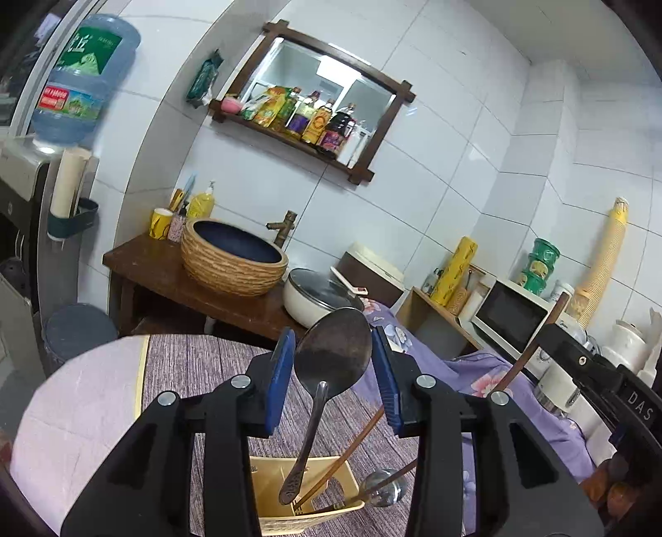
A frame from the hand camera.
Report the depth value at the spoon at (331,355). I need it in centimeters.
~11.5 cm
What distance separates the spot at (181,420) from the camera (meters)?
~0.061 m
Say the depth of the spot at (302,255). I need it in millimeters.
~1156 mm
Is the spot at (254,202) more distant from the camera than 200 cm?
no
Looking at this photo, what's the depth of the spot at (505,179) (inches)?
~45.1 in
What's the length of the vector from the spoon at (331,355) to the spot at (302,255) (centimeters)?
~105.3 cm
